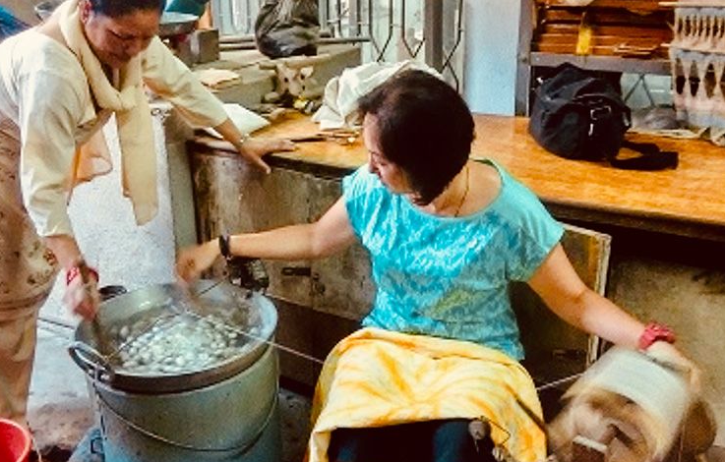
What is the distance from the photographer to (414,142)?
1920 mm

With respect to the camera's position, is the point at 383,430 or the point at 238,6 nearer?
the point at 383,430

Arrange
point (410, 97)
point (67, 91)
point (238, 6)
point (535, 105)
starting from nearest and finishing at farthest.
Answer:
point (410, 97), point (67, 91), point (535, 105), point (238, 6)

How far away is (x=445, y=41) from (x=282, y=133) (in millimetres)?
1784

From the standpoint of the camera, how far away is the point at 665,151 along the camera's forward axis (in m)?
2.88

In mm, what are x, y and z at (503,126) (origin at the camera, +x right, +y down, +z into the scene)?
(573, -427, 3337)

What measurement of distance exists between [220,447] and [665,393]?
1212 millimetres

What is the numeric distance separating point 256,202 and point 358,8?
2.36 meters

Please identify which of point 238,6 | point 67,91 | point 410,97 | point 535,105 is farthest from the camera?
point 238,6

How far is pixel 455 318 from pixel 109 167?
5.03ft

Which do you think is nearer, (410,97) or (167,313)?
(410,97)

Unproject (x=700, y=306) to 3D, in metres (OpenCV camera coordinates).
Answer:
(1.04, 0.23, 2.52)

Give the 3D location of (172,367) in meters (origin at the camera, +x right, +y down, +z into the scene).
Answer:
(-0.52, 0.37, 2.22)

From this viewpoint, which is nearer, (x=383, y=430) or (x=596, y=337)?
(x=383, y=430)

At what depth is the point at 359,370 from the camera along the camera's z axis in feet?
6.90

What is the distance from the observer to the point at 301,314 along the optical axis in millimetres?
3166

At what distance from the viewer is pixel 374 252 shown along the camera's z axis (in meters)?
2.29

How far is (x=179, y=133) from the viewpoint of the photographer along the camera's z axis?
305cm

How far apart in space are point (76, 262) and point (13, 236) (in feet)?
1.85

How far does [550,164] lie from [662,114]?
72 cm

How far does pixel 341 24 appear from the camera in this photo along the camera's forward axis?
5.12 metres

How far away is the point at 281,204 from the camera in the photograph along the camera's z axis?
297 centimetres

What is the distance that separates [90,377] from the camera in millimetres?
2208
